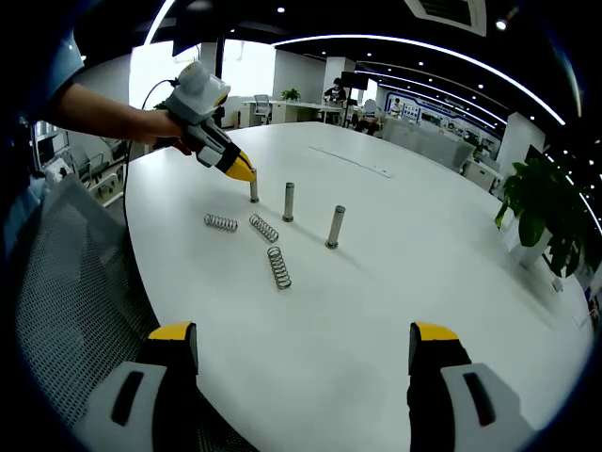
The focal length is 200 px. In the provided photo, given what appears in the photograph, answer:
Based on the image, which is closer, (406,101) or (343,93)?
(343,93)

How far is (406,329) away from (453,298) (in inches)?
3.89

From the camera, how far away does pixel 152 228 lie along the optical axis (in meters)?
0.248

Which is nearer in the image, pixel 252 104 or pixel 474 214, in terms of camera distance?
pixel 474 214

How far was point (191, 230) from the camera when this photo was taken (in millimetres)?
257

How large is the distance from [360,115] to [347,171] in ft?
13.283

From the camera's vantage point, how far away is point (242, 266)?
0.219 m

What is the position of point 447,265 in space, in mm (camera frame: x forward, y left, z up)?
(251, -225, -50)

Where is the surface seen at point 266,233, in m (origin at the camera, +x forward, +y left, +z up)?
(0.261, 0.050, 0.000)

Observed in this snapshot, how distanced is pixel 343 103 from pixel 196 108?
4213mm

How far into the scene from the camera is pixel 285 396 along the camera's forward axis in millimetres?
117

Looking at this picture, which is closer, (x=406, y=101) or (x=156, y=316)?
(x=156, y=316)

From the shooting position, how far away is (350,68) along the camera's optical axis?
4.309 m

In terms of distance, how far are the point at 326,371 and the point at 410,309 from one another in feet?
0.388

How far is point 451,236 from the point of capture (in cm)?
31.3

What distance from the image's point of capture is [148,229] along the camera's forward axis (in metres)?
0.246

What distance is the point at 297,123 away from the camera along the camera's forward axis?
3.500 ft

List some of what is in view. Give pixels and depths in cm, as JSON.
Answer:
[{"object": "springs", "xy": [279, 266], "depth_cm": 21.3}]
